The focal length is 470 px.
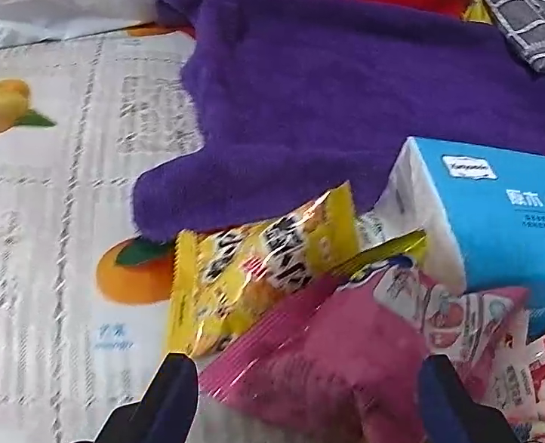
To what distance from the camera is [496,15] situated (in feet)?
1.28

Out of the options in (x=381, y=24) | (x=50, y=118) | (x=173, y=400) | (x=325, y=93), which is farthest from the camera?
(x=381, y=24)

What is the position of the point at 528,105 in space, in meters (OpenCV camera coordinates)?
(0.225, -0.107, 0.359)

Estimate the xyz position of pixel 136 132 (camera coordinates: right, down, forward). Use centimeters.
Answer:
(-8.2, -5.4, 26.7)

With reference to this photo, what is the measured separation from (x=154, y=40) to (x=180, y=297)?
0.23m

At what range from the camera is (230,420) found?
0.17 meters

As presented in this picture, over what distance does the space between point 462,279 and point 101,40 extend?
31.3 cm

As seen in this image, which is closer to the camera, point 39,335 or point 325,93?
point 39,335

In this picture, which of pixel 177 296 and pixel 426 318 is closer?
pixel 426 318

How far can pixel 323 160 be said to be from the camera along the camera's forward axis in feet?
0.75

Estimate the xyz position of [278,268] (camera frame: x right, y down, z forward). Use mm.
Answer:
(2, 17, 169)

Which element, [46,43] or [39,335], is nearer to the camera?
[39,335]

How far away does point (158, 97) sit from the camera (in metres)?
0.29

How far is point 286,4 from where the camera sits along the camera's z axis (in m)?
0.36

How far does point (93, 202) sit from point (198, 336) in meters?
0.10

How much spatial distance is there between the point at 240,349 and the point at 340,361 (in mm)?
46

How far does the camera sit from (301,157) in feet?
0.74

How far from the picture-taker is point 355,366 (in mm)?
129

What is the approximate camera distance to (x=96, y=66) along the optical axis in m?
0.31

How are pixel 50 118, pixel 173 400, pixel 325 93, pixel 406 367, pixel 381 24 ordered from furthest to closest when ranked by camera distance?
1. pixel 381 24
2. pixel 325 93
3. pixel 50 118
4. pixel 406 367
5. pixel 173 400

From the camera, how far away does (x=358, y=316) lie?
0.449 ft

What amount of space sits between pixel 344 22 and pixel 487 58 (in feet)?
0.47

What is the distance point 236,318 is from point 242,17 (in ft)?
0.87
